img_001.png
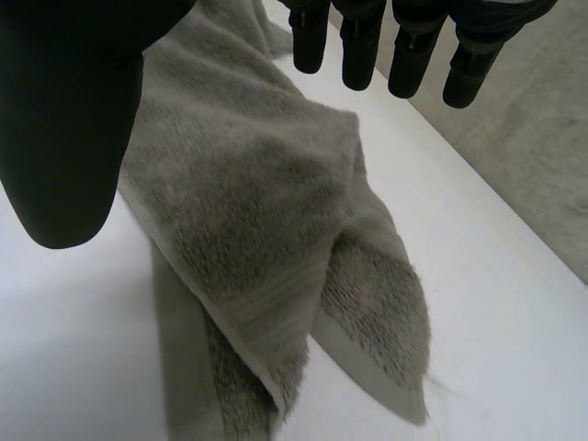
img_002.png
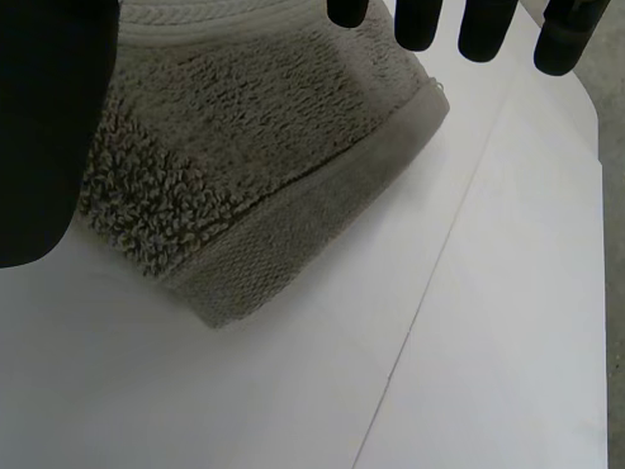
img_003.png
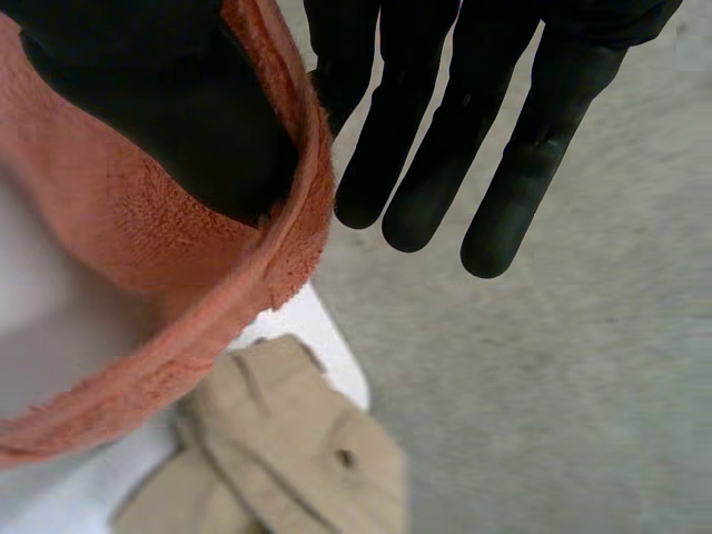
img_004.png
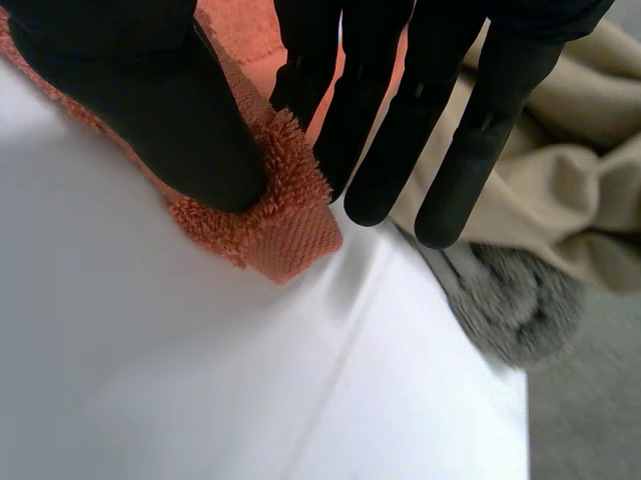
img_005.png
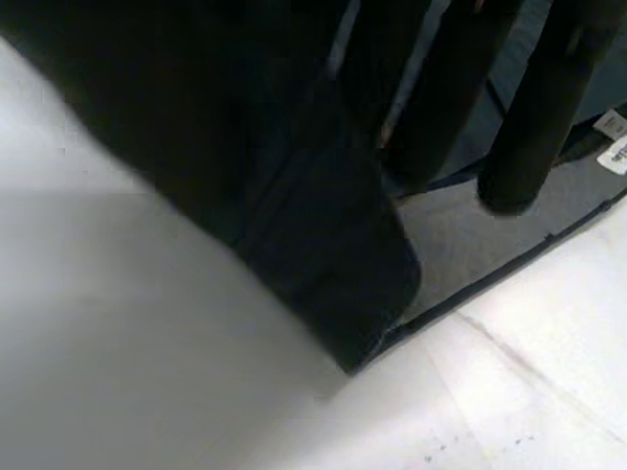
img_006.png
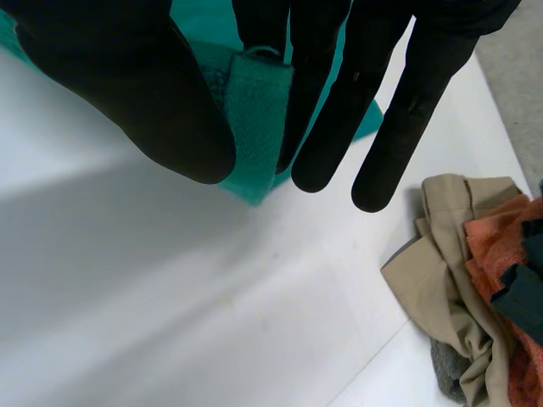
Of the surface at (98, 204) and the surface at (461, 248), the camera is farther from the surface at (461, 248).
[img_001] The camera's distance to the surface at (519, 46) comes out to 60.2 cm.
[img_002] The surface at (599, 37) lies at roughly 54.5 cm from the camera.
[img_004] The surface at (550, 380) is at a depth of 77.9 cm.
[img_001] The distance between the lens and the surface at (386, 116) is 58.1 cm.
